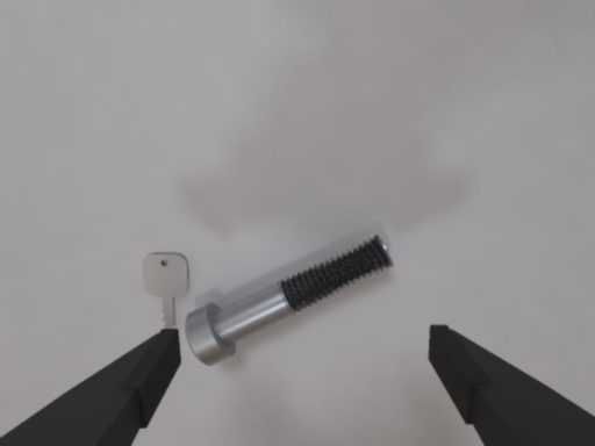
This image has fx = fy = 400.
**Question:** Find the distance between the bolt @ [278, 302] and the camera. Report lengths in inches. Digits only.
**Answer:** 8.1

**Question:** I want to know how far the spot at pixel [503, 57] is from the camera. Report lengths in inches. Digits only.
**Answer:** 8.2

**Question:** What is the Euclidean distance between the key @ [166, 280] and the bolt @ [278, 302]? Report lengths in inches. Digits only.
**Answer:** 2.6

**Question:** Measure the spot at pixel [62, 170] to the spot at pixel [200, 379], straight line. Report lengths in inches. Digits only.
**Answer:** 5.6

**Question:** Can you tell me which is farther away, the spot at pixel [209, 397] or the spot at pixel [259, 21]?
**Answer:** spot at pixel [209, 397]

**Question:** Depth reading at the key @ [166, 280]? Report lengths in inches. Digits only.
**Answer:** 8.8

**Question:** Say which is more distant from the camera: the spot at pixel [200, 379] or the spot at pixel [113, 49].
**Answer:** spot at pixel [200, 379]

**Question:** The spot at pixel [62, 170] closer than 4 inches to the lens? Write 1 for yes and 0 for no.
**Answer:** 0

